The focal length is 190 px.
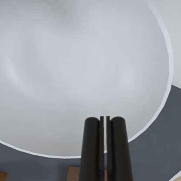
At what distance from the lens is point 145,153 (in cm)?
24.6

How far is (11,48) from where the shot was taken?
0.17m

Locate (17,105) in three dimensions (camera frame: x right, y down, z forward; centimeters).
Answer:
(-6.9, 1.4, 18.8)

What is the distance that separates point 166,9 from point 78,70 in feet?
0.29

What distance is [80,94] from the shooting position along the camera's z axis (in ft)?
0.63

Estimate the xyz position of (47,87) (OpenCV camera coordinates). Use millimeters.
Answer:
(-42, -3, 189)

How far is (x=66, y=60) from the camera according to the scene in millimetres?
172

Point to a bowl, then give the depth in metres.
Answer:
[64,63], 0.174 metres

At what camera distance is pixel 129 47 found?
15.2 centimetres

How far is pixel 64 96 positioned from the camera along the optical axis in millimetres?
194

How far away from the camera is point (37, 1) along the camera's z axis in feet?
0.46

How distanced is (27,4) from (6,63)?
0.06 metres

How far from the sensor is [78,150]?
0.618 ft
